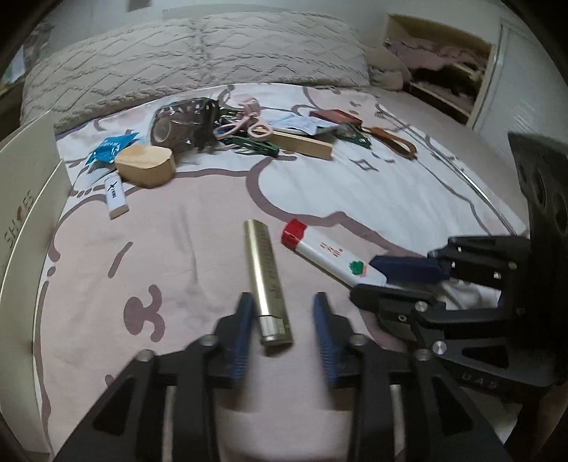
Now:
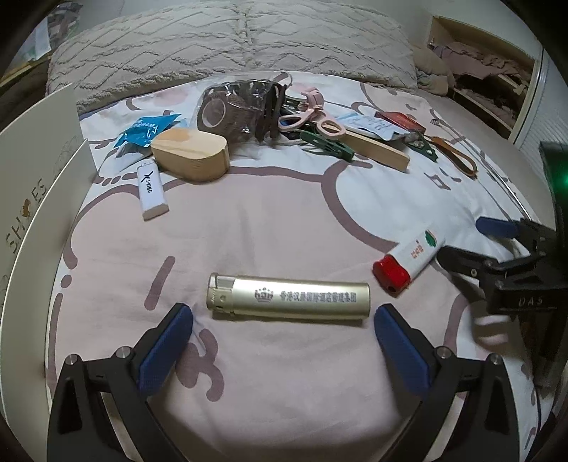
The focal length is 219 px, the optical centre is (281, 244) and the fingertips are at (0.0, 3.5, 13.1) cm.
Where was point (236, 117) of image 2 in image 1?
[178, 132]
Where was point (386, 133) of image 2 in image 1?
[312, 128]
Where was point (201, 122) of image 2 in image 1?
[153, 138]
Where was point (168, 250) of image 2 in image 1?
[128, 237]
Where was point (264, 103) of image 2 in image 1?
[201, 117]
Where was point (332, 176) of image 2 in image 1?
[256, 170]
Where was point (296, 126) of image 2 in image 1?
[230, 133]
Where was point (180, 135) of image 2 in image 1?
[138, 151]
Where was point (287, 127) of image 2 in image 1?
[222, 135]
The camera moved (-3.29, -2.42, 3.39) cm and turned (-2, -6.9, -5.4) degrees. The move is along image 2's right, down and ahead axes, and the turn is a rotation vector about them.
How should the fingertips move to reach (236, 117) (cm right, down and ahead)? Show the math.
In image 1: (178, 132)
Lens distortion: too large to triangulate
Estimated depth ≈ 16.0 cm
Right of the camera ≈ -3.8 cm
Down from the camera ≈ -10.7 cm
From the fingertips = (right, down, depth) − fingertips = (-3.8, -10.7, 16.0) − (0.0, 3.5, 13.1) = (-3.8, -14.2, 2.9) cm
Is that point where the fingertips would close? no
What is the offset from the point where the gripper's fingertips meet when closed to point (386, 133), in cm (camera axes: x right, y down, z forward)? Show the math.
In image 1: (312, 128)
Lens distortion: too large to triangulate
Estimated depth ≈ 19.5 cm
Right of the camera ≈ 11.4 cm
Down from the camera ≈ -12.0 cm
From the fingertips = (right, down, depth) − fingertips = (11.4, -12.0, 19.5) − (0.0, 3.5, 13.1) = (11.4, -15.5, 6.4) cm
Is that point where the fingertips would close? no
